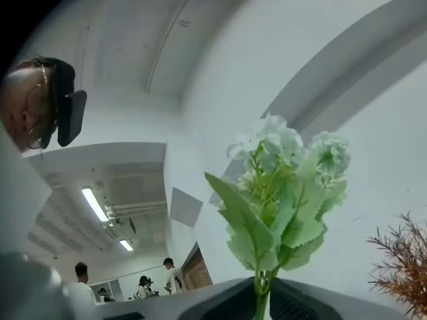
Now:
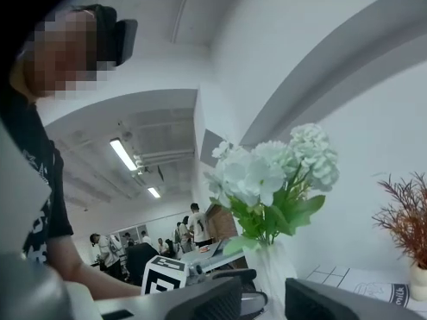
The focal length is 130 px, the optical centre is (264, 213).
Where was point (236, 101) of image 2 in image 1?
[204, 156]
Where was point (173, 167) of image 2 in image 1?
[146, 219]
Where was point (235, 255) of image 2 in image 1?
hidden
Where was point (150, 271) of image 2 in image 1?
moved
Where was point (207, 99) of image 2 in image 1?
[175, 154]
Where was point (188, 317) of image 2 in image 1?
on the gripper
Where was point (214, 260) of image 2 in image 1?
out of view
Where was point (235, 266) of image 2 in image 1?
out of view
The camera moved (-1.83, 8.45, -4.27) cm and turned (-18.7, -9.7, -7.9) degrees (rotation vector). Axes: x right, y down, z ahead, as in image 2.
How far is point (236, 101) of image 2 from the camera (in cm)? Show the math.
Match in image 1: (204, 156)
Lens distortion: too large to triangulate
Estimated depth ~ 65.0 cm
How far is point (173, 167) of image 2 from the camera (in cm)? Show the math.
Match in image 1: (146, 219)
Lens distortion: too large to triangulate
Estimated depth ~ 334.4 cm
